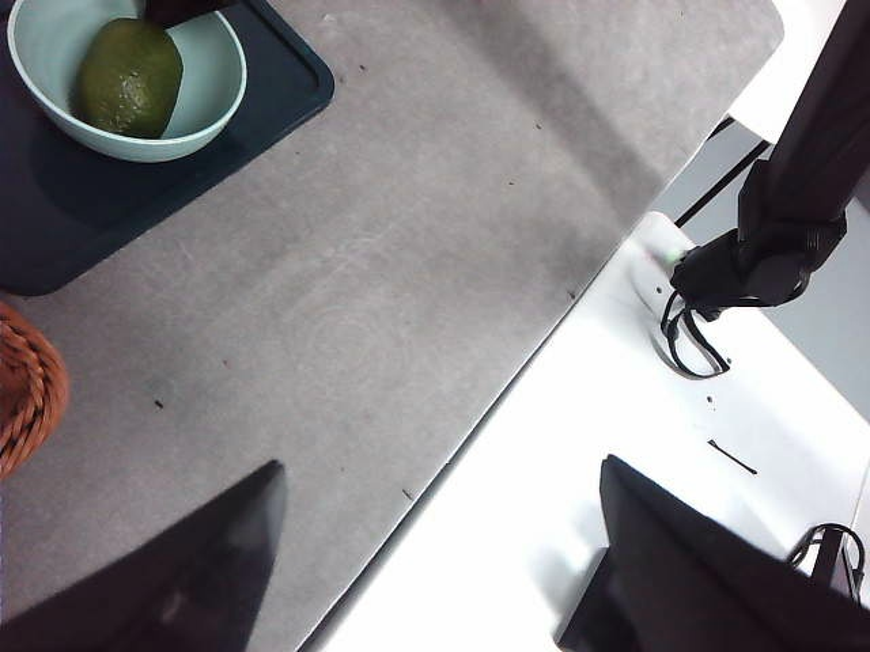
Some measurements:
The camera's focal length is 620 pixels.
Tell me the horizontal and vertical moves to align the end effector with the bowl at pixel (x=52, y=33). A rough figure will do. Use a full sentence.
Lining the jaws up with the bowl requires a translation of 23 cm to the left and 11 cm up.
What's the along-axis gap between the gripper tips and the wicker basket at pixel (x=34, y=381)? A rough figure will do. Use a full sentence.
For the fingertips to be even with the wicker basket, the arm must advance 14 cm.
Current distance from fingertips to the avocado? A rough figure will do. Use a full sentence.
Measured at the fingertips, my distance to the avocado is 34 cm.
So how far away from us is the bowl in this picture? A rough figure will do. Use a full sentence.
The bowl appears at a camera distance of 35 cm.
